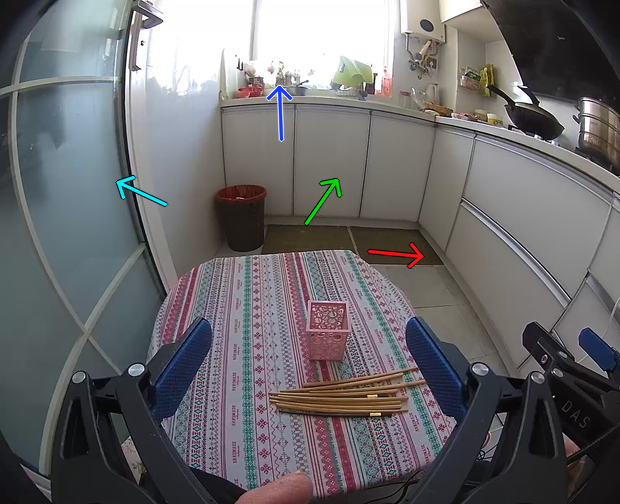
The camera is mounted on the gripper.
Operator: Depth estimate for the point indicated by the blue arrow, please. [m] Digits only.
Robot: 1.27
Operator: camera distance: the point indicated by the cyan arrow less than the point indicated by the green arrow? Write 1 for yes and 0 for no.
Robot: 1
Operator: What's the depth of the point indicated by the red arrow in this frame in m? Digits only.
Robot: 1.26
